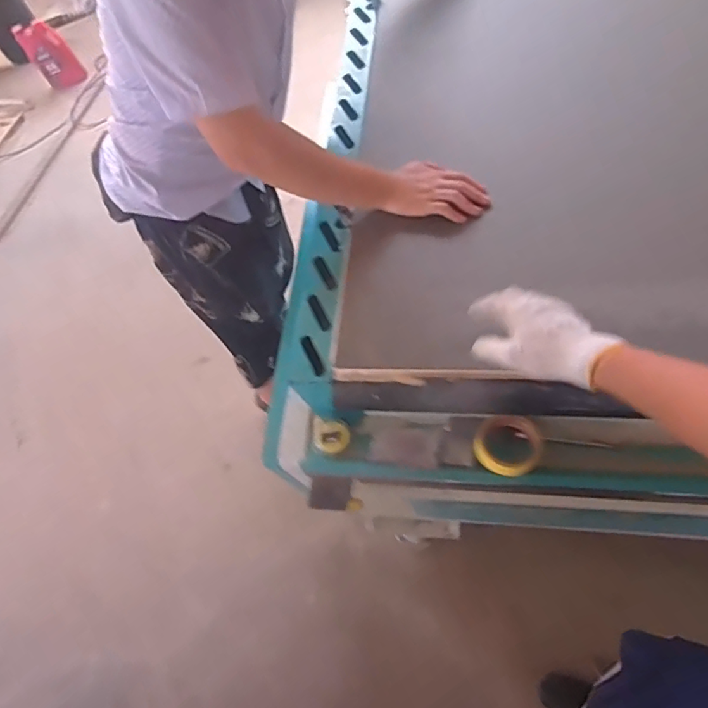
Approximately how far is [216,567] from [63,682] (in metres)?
0.576

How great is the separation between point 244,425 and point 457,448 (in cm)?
102.0

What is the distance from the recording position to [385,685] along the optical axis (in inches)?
51.58

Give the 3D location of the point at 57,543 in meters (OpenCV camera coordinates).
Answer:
(-1.030, 0.658, 1.765)

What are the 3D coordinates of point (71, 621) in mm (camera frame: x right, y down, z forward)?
(-900, 854, 1619)

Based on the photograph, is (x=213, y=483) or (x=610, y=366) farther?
(x=213, y=483)

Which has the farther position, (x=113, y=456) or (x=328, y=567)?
(x=113, y=456)

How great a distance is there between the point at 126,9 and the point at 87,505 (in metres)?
1.670

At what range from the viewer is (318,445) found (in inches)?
33.09

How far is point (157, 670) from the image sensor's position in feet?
4.612

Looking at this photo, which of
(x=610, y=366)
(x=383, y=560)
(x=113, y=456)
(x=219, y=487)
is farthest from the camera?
(x=113, y=456)

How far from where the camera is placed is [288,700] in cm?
135.2

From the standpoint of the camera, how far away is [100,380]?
194.0 centimetres

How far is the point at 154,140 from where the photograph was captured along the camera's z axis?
861 mm

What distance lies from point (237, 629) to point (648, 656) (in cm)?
120.5

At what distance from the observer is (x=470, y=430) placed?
0.808 meters

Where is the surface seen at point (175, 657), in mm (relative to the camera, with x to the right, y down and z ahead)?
(-497, 846, 1413)

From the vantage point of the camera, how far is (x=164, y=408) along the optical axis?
1.893 meters

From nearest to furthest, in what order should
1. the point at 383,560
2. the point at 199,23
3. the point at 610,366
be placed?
1. the point at 610,366
2. the point at 199,23
3. the point at 383,560

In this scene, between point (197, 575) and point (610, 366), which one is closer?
point (610, 366)

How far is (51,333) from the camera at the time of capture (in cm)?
198.2

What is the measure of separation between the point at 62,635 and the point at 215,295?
1.292 metres

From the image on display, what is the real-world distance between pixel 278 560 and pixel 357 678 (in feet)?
1.215
